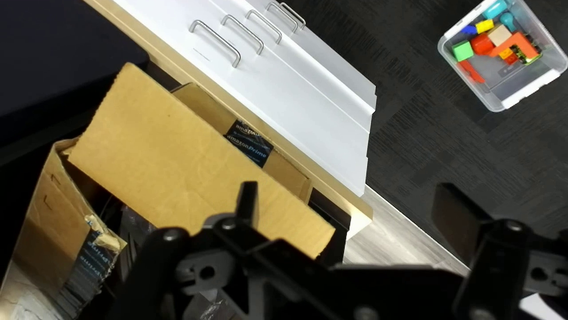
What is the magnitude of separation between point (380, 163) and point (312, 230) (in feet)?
4.08

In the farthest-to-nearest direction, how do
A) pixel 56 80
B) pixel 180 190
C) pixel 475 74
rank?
pixel 475 74, pixel 56 80, pixel 180 190

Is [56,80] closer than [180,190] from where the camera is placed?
No

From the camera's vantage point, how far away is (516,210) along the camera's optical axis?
1.39 m

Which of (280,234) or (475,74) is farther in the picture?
(475,74)

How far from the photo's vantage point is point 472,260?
0.410ft

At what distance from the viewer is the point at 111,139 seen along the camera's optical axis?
27.3cm

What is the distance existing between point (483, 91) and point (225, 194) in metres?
1.16

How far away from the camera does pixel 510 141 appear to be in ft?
4.17

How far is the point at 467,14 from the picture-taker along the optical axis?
1121mm

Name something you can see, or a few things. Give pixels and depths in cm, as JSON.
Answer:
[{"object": "counter", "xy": [172, 60], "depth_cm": 52.1}]

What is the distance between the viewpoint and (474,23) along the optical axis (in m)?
1.10

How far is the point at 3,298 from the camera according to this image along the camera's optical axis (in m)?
0.46

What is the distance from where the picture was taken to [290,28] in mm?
1015

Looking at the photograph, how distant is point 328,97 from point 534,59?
0.78 m

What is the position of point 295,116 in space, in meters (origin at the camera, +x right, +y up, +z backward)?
(0.018, 0.087, -0.644)

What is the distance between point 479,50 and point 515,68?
15.5 cm

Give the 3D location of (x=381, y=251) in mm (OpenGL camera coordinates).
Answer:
(493, -466, -1677)
